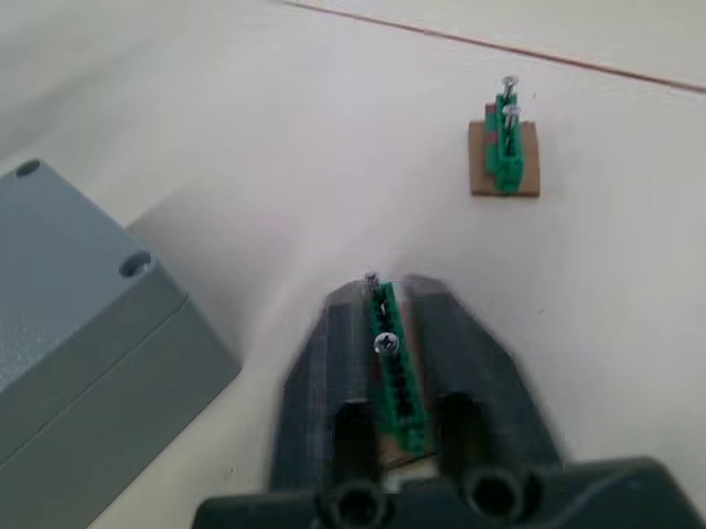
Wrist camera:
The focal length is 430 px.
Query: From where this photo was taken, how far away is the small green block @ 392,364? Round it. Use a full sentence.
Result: The small green block @ 392,364 has a depth from the camera of 10 cm.
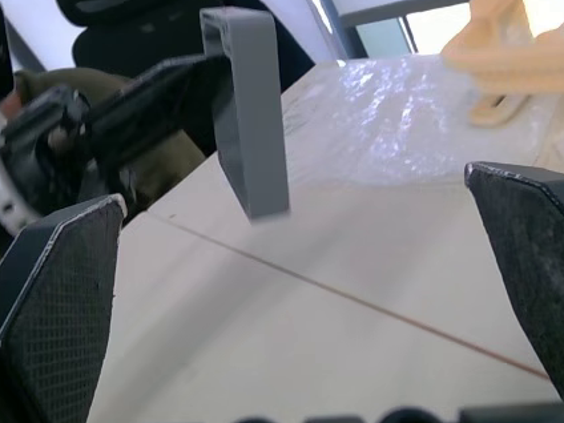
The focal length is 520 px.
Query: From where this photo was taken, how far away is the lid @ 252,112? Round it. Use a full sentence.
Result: The lid @ 252,112 has a depth from the camera of 19 cm.
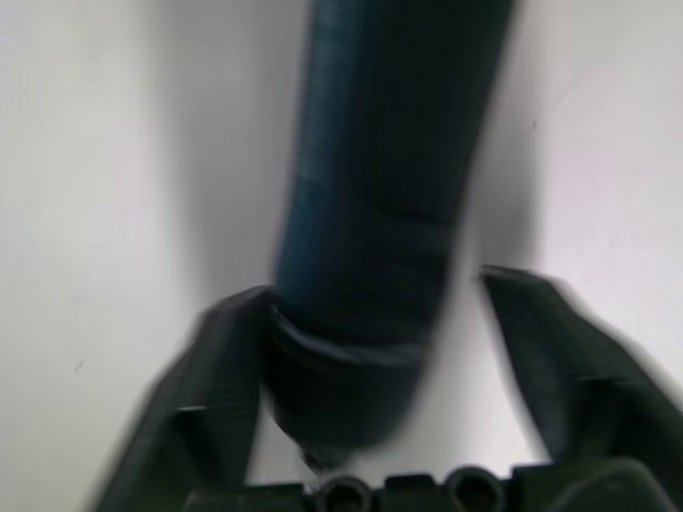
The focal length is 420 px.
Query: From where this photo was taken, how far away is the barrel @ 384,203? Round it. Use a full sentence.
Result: The barrel @ 384,203 has a depth from the camera of 8 cm.
